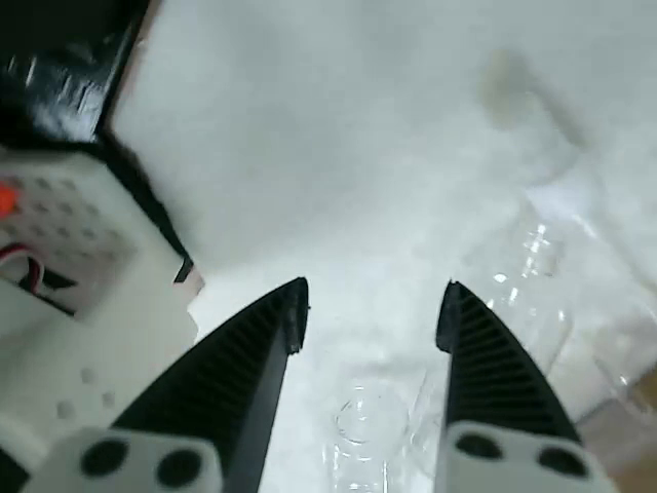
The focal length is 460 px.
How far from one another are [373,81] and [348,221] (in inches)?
2.16

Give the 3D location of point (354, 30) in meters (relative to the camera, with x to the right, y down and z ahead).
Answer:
(0.005, -0.074, 0.160)

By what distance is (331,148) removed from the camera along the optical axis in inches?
6.96

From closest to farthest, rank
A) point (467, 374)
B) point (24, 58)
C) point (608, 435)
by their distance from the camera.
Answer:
point (467, 374), point (24, 58), point (608, 435)

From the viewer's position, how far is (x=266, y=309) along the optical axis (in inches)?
4.87

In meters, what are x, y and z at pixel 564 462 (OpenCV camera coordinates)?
(0.036, 0.034, 0.074)

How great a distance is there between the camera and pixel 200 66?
161 millimetres

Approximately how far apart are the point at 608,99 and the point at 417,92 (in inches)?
2.89

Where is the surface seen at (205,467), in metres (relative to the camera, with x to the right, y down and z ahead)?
(-0.021, 0.034, 0.072)

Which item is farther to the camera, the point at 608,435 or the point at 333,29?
the point at 608,435

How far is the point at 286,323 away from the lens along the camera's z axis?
4.78 inches

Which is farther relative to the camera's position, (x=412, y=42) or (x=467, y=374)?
(x=412, y=42)

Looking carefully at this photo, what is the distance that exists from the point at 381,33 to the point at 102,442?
0.146 meters

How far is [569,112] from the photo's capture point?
177 millimetres

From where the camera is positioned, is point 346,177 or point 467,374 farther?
point 346,177

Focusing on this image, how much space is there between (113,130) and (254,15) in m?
0.066

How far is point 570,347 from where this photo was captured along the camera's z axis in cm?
22.7

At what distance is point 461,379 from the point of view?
9.5cm

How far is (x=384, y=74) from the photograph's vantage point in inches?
6.56

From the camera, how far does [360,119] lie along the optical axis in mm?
173

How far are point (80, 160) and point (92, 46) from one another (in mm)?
38

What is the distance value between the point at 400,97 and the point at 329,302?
9.2 cm

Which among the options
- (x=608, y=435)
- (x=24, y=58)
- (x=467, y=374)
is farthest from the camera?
(x=608, y=435)
